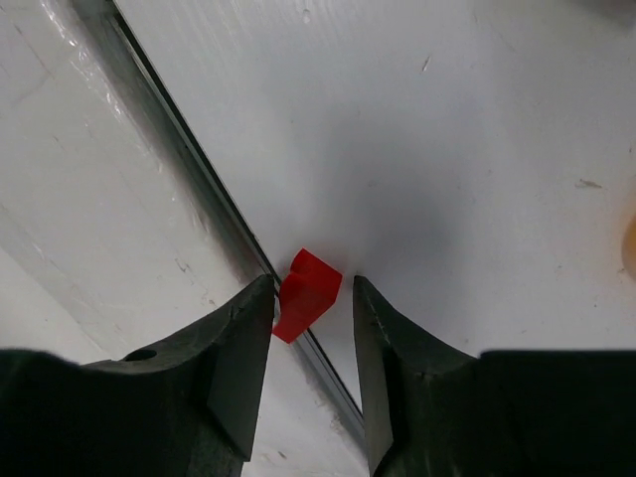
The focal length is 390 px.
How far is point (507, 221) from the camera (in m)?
0.123
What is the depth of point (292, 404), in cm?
19.8
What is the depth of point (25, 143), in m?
0.141
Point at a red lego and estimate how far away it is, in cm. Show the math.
Pixel: (306, 299)
Edges: (280, 285), (323, 314)
Size in pixels = √((323 − 280)² + (314 − 285)²) = 52 px
True size ≈ 1.9 cm
Depth = focal length × true size / size in pixels = 390 × 1.9 / 52 = 14.2 cm
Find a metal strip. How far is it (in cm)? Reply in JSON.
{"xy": [197, 179], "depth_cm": 14.0}
